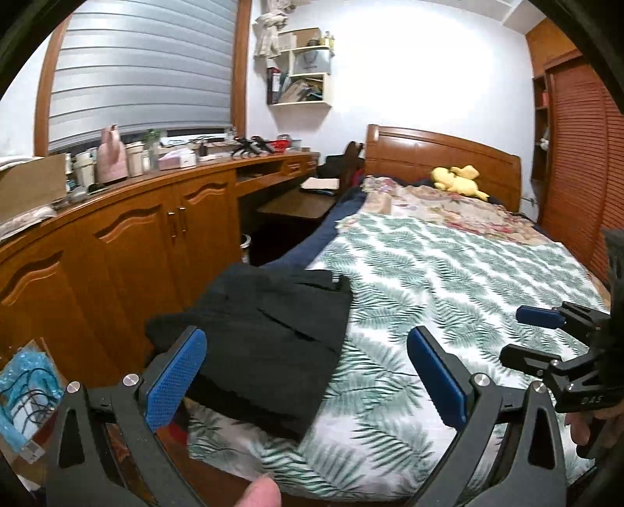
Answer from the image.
Depth check: is the headboard located at <441, 152> in front of the black garment located at <269, 324> from the camera's point of view?
=> No.
Work out how far the long wooden cabinet located at <129, 242> is from the camera's viewpoint. [cm] A rough figure will do.
=> 57 cm.
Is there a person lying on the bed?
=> No, nobody is.
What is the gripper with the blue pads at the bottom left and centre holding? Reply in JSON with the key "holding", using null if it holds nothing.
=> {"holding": null}
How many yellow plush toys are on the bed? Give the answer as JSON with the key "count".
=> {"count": 1}
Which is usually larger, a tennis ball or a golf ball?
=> A tennis ball
